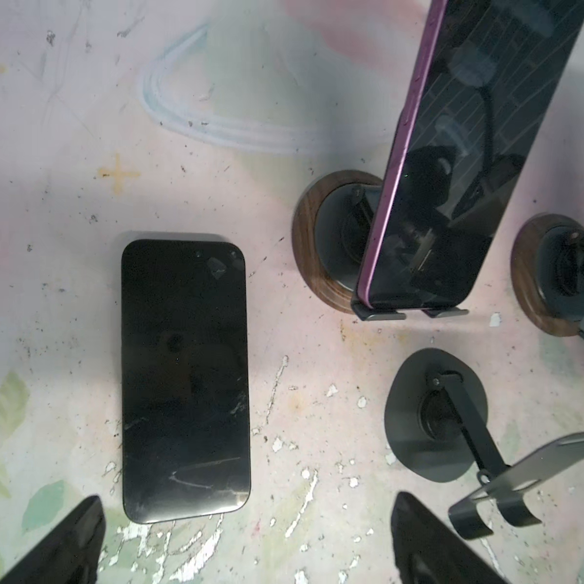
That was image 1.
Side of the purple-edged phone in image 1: right.
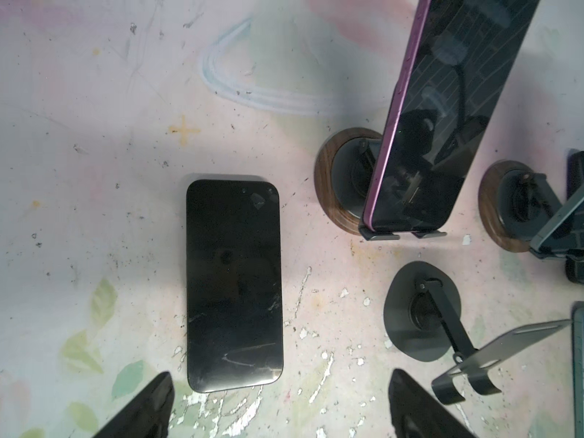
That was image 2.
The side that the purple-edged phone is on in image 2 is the right.
